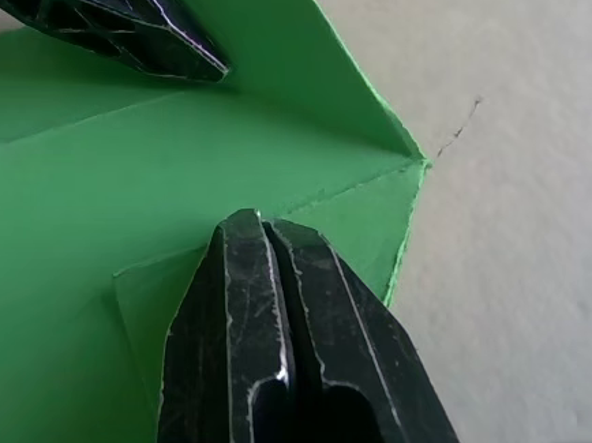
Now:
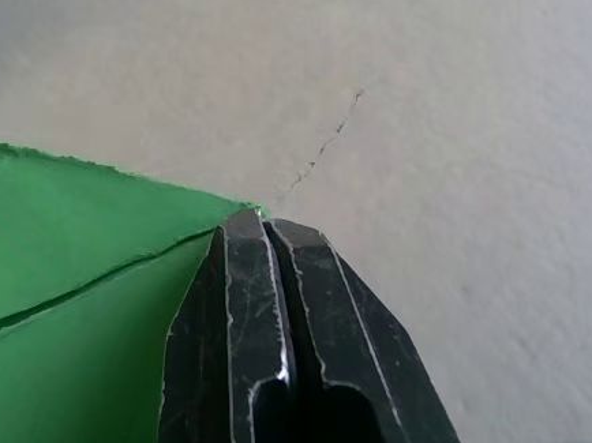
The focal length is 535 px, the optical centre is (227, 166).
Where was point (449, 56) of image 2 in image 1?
[570, 70]
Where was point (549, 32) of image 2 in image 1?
out of view
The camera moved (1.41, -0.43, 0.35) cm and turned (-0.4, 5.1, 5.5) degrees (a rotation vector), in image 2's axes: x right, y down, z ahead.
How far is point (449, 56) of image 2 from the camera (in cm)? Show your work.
In image 1: (570, 70)
Lens distortion: too large to triangulate
Depth ≈ 12.9 cm
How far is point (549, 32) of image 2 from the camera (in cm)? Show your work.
In image 1: out of view, so can't triangulate
Depth ≈ 13.2 cm
